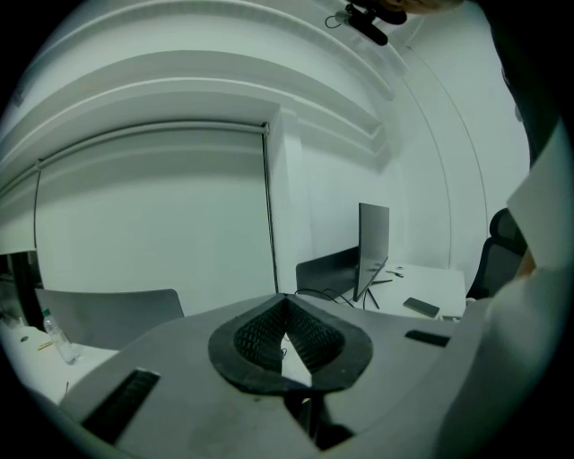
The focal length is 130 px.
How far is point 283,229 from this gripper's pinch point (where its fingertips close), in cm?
53.9

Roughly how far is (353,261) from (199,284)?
81.4 cm

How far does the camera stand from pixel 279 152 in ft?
2.030

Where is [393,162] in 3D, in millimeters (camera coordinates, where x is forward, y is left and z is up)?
(937, -943, 579)

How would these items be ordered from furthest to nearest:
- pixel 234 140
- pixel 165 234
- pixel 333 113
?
pixel 333 113 > pixel 234 140 > pixel 165 234

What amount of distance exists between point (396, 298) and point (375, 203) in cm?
72.7

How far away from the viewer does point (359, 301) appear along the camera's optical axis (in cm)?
56.7

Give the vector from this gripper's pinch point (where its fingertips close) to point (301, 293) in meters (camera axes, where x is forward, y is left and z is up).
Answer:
(0.410, -0.056, -0.215)

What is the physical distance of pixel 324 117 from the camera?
728 mm

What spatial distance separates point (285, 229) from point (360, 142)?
3.151ft

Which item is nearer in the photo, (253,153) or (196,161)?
(196,161)

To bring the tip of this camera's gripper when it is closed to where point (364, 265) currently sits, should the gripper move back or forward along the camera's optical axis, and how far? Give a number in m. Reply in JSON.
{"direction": "forward", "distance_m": 0.344}

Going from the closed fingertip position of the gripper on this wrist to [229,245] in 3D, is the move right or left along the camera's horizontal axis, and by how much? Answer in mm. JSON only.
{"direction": "left", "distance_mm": 296}

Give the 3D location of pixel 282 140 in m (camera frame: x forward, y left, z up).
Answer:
(0.586, 0.020, 0.426)

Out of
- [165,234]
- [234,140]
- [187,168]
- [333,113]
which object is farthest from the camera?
[333,113]

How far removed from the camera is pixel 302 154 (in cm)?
64.5

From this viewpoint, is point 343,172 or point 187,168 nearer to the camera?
point 187,168

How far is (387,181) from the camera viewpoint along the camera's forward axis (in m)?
1.007

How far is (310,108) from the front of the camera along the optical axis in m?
0.679

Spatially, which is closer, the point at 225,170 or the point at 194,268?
the point at 194,268

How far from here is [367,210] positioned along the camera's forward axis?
45.0 cm

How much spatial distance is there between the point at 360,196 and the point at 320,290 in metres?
0.682

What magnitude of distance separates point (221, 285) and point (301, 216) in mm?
530

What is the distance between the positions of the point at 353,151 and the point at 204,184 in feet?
3.284

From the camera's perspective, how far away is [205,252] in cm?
59.8

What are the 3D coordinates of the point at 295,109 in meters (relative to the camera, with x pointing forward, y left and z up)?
(0.608, -0.052, 0.660)

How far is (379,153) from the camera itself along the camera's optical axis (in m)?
1.003
